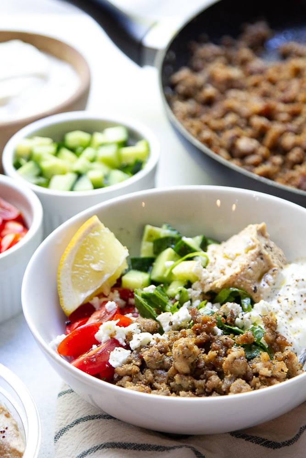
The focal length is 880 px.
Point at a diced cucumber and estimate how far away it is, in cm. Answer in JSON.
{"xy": [163, 266], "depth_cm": 55.4}
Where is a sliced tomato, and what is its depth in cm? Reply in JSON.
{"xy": [96, 358], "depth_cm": 48.3}
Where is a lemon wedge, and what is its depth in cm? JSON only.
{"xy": [89, 264], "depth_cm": 54.3}
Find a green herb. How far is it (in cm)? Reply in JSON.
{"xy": [235, 297], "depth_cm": 52.7}
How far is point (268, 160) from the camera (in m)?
0.672
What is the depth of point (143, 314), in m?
0.523
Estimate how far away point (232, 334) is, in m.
0.501
